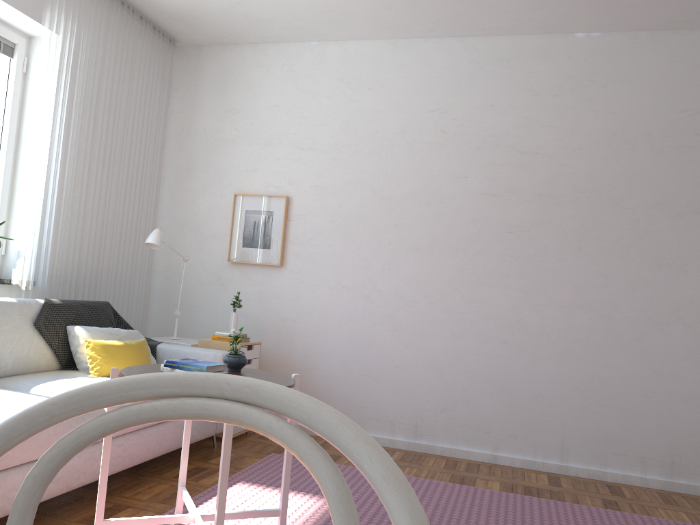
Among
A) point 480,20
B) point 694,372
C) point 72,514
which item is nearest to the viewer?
point 72,514

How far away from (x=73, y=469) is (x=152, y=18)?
332 cm

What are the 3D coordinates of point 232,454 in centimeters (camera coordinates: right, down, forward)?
(-71, 109, 366)

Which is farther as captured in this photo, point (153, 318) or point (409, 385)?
point (153, 318)

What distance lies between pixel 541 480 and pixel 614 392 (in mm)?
744

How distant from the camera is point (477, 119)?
4205 millimetres

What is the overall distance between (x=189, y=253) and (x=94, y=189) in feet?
3.10

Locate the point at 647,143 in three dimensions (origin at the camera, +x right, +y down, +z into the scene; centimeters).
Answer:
(192, -84, 390)

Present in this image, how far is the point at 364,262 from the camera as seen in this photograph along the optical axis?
435 cm

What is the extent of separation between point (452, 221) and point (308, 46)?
1744 millimetres

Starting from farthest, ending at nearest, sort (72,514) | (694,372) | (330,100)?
1. (330,100)
2. (694,372)
3. (72,514)

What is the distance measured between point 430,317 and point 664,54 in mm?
2281

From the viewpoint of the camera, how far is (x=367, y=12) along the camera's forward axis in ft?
13.3

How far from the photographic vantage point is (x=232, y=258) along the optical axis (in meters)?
4.59

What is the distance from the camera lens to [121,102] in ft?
13.7

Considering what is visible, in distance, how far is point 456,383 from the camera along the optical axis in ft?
13.5

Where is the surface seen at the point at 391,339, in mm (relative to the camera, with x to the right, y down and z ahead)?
(291, 467, 4266)

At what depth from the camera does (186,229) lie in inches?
187

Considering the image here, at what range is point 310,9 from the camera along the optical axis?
4.06 meters

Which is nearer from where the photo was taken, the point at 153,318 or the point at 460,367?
the point at 460,367

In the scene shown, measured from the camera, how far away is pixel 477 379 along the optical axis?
4.09 m

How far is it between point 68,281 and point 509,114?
3108 millimetres
